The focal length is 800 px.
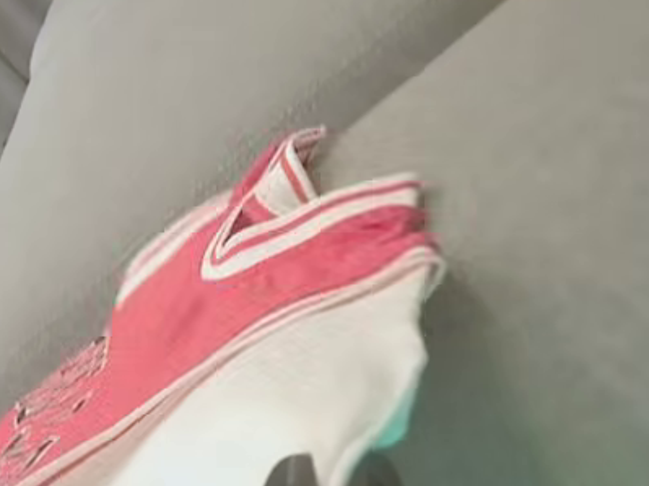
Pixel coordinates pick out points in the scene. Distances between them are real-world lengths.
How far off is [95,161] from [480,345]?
539 millimetres

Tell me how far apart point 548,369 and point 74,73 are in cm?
96.3

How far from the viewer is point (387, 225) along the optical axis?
0.774 feet

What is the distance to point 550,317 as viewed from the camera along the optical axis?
193mm

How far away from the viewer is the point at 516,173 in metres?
0.249

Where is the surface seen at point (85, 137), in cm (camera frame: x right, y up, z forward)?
(-21.1, 9.0, 74.1)

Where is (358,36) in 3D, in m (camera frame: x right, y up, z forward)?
(0.023, 0.134, 0.572)

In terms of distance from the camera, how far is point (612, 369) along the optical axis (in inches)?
6.70

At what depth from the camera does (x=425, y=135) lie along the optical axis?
306 millimetres

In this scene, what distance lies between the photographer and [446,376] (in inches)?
7.82

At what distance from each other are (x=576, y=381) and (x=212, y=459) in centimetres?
8.1

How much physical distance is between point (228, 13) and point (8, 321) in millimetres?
321

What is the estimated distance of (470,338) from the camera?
0.204m

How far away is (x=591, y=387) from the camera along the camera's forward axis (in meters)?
0.170

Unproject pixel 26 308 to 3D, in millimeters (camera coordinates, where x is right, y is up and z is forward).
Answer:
(-224, -49, 605)

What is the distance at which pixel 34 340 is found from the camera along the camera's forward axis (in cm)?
58.7

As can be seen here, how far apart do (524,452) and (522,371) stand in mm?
24
